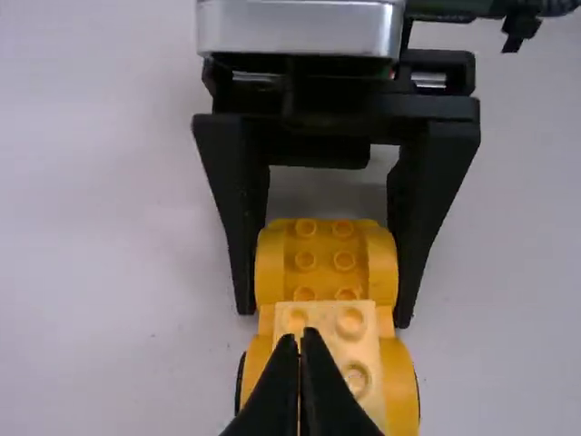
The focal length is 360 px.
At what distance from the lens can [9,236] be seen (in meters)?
0.183

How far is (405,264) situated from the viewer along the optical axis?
0.434 ft

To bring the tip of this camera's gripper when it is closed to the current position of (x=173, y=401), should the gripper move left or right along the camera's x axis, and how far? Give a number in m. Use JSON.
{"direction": "left", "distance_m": 0.049}

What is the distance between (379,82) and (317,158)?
51 millimetres

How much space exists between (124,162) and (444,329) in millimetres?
196

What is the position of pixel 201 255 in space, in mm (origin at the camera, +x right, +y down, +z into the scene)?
(-48, 17, 175)

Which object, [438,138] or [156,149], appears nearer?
[438,138]

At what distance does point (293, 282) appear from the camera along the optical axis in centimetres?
13.2

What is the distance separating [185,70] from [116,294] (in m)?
0.179

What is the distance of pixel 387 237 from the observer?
0.445 ft

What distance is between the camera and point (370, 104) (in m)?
0.117

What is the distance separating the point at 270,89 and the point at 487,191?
138mm

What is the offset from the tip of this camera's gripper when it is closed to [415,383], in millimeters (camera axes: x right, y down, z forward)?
(37, 17, 18)

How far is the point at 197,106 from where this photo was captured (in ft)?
0.789

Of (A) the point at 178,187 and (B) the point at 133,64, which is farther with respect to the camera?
(B) the point at 133,64

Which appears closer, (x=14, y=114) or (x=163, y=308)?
(x=163, y=308)

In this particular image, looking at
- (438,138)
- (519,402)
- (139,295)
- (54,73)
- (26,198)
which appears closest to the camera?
(438,138)

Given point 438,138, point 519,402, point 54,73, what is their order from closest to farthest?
1. point 438,138
2. point 519,402
3. point 54,73

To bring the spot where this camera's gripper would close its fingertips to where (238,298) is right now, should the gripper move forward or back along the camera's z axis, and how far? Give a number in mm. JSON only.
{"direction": "forward", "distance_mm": 48}

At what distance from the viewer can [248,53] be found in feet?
0.268

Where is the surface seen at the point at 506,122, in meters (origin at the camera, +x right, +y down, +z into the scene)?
(0.134, -0.064, 0.227)

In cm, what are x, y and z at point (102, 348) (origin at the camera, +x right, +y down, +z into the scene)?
(-8.4, 5.4, 15.0)

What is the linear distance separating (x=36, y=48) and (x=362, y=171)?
0.937 ft

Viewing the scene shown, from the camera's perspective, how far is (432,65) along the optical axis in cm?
12.4

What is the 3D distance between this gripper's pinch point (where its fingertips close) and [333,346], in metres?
0.017

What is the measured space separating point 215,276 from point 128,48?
0.224 metres

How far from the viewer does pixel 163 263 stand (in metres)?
0.173
